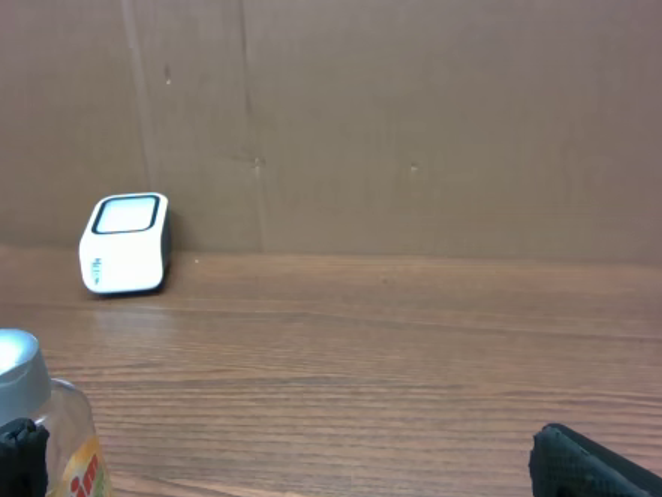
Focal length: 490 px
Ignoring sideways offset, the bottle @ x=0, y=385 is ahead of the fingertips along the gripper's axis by 6.2 centimetres.
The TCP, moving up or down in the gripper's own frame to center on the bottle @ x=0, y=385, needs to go 3.4 centimetres down.
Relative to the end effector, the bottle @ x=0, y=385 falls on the left.
